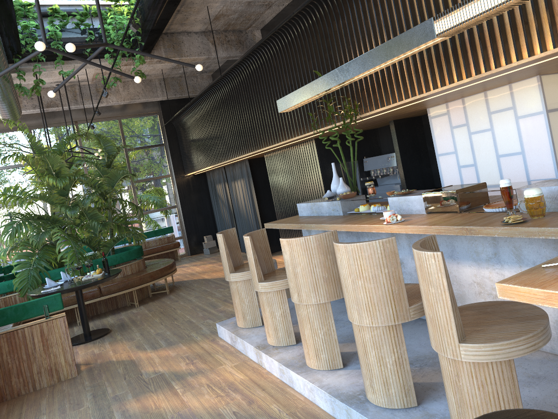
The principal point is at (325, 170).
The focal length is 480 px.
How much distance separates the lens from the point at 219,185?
38.5 ft

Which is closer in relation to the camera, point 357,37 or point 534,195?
point 534,195

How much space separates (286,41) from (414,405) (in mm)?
4973

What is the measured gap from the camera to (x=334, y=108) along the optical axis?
5.83m

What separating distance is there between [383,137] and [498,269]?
15.8 feet

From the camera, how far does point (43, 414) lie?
159 inches

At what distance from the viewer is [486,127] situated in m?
5.23

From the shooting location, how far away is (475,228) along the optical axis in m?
2.87

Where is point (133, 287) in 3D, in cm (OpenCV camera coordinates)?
(-294, 179, 744)

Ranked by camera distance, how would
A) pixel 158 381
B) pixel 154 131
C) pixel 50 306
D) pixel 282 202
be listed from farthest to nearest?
1. pixel 154 131
2. pixel 282 202
3. pixel 50 306
4. pixel 158 381

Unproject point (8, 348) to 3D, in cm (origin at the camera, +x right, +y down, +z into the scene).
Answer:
(-300, 169, 459)

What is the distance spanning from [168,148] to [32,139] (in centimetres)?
456

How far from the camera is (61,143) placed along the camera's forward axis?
8.72 m

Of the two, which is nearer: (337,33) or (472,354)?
(472,354)

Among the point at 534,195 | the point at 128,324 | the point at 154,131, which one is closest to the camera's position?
the point at 534,195

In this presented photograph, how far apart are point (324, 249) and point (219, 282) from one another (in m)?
5.24

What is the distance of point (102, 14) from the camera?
7.55m

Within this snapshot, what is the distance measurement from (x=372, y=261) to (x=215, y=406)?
1.84 meters

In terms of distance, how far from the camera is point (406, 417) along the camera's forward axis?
8.66 feet

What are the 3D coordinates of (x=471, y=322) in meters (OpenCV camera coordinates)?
(0.70, 0.72, 2.30)

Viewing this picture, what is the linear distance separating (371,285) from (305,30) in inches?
164

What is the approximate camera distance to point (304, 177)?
7.94 meters
